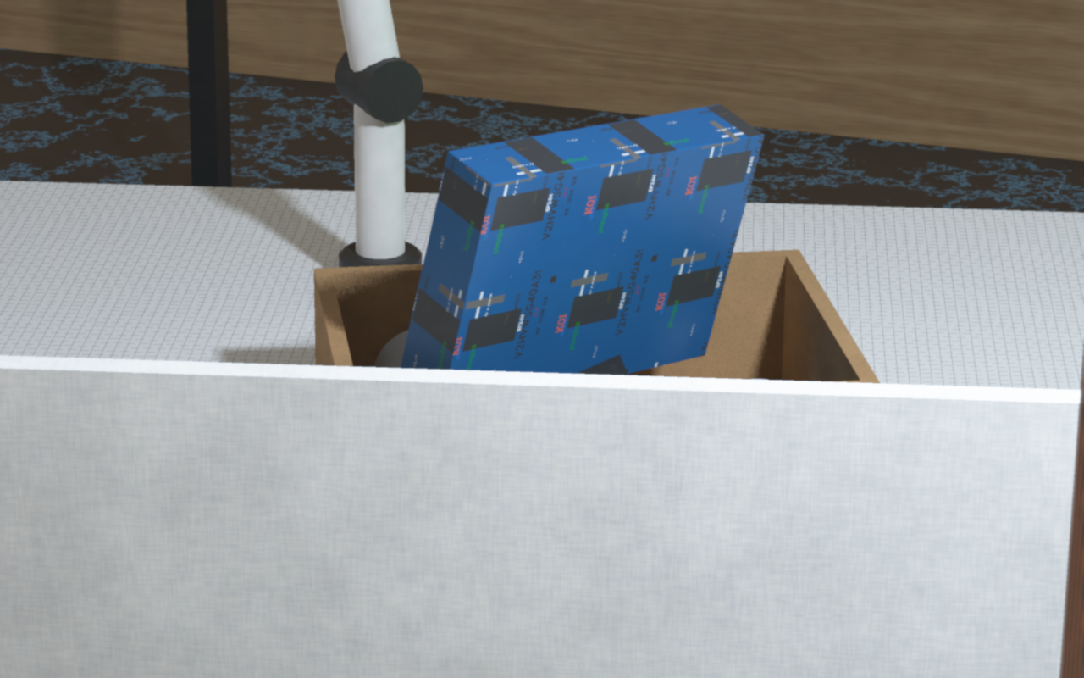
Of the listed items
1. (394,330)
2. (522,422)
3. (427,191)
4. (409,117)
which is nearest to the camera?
(522,422)

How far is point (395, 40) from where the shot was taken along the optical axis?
9.690ft

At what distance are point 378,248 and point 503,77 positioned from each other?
281.4 cm

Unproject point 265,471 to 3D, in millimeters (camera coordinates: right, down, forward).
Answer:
(-167, 80, 2051)

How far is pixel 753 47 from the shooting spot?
5640mm

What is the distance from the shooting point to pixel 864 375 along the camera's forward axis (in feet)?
8.324

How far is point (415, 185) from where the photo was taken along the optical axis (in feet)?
17.688

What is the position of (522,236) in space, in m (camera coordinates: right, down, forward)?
(-0.014, -0.075, 2.482)

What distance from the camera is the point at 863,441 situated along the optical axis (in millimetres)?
2018

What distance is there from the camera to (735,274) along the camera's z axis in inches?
109.46

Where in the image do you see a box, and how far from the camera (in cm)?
[583,246], 253.2 cm

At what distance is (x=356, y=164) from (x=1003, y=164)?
2679mm

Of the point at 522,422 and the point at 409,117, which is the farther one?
the point at 409,117

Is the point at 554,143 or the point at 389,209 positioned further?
the point at 389,209

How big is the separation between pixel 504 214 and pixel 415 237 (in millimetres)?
719

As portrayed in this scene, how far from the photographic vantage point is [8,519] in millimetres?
2074

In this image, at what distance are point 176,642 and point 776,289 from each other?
2.760 feet

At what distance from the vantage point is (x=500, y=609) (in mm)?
2074
